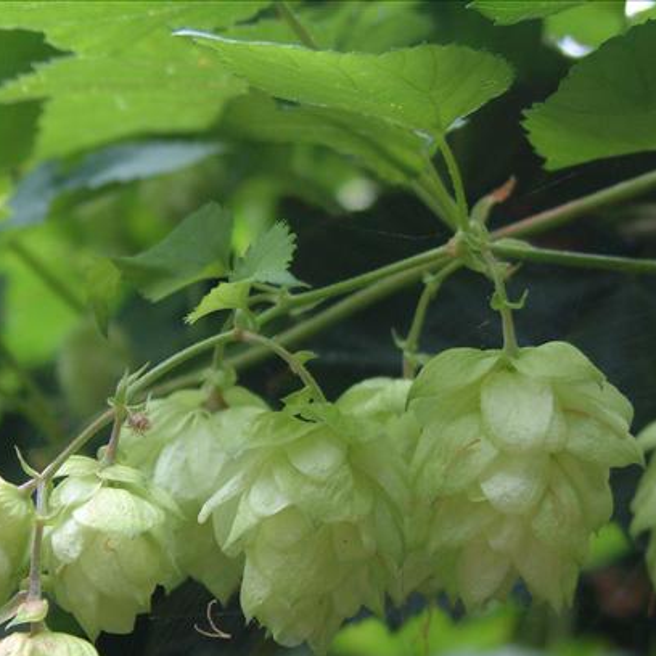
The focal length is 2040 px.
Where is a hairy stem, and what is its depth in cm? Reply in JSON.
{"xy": [420, 317], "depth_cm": 29.2}
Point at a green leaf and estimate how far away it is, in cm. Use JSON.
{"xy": [372, 81], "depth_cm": 26.7}
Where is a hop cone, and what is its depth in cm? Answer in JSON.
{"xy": [513, 468], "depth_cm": 26.0}
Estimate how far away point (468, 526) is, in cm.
26.4
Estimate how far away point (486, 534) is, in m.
0.26
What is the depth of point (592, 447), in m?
0.26
